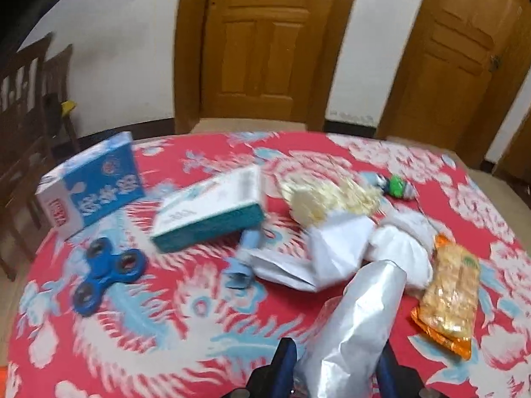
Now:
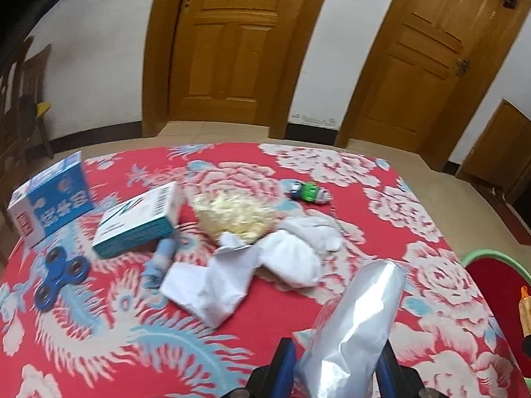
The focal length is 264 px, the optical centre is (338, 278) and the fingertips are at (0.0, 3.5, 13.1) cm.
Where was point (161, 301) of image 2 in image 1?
[251, 304]
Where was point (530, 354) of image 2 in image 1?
out of view
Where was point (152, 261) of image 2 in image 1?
[237, 256]
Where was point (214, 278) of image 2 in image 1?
[326, 273]
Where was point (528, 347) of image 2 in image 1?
out of view
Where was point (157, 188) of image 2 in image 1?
[233, 173]
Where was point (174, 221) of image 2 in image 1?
[263, 208]
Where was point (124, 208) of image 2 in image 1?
[191, 194]
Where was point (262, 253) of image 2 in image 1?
[373, 251]
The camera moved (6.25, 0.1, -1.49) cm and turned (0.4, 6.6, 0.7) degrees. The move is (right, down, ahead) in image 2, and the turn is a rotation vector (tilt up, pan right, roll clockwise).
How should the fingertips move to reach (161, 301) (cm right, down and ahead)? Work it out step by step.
Same point in image 1: (251, 304)
Lens distortion: too large to triangulate
Depth: about 17.2 cm
Right of the camera: about -13.8 cm
Down from the camera: about 1.8 cm
From the fingertips = (right, down, depth) - fingertips = (-13.8, 1.8, 17.2) - (0.0, 3.5, 13.1) = (-13.8, -1.7, 4.1) cm
Between the fingers? no
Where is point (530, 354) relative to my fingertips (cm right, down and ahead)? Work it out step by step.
Same point in image 1: out of view, so can't triangulate
Depth: about 17.3 cm
Right of the camera: about 16.3 cm
Down from the camera: about 6.4 cm
From the fingertips = (right, down, depth) - fingertips = (16.3, 6.4, 17.3) - (0.0, 3.5, 13.1) = (16.3, 2.9, 4.2) cm
Between the fingers? no
